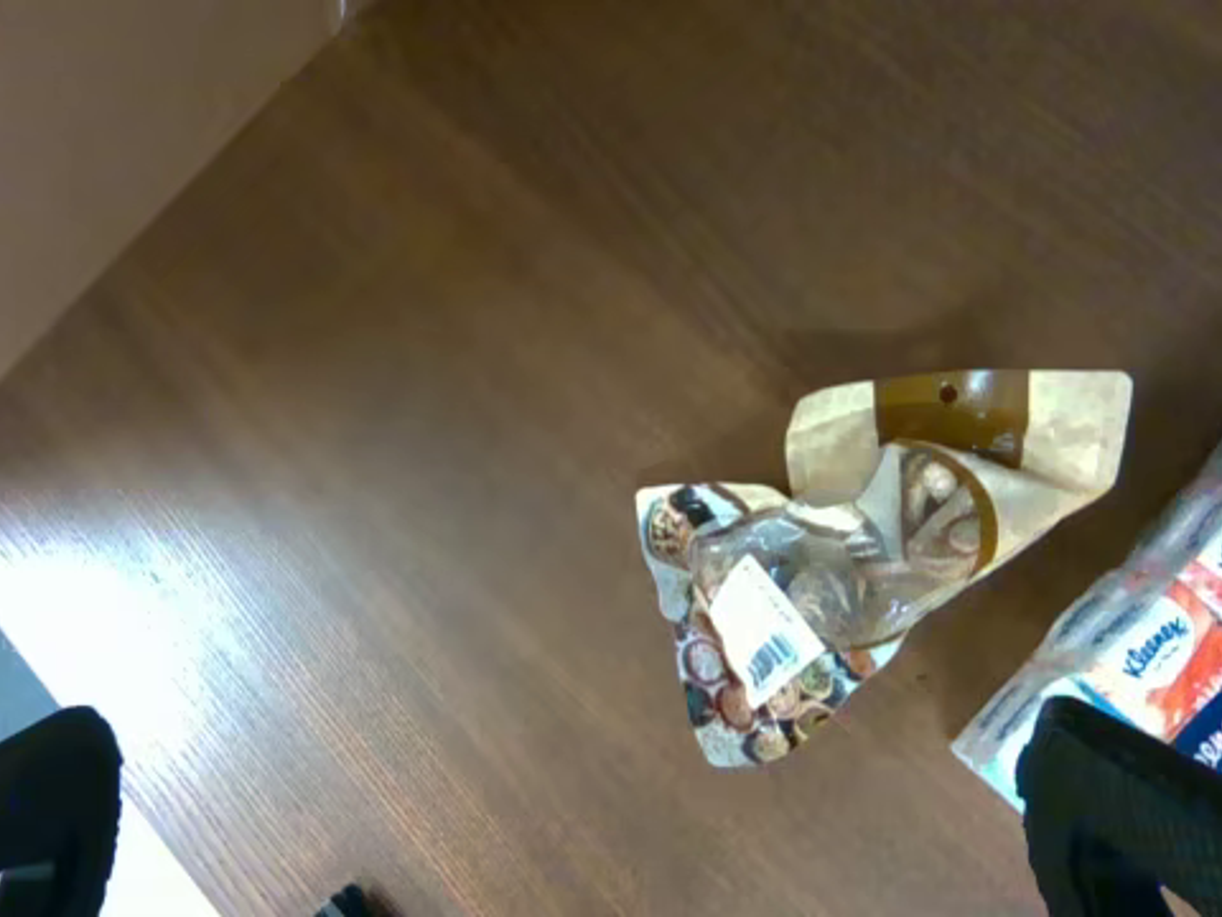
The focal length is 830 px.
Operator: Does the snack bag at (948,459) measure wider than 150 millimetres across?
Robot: no
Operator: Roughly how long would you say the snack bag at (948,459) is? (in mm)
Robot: 205
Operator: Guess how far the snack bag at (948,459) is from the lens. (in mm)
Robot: 350
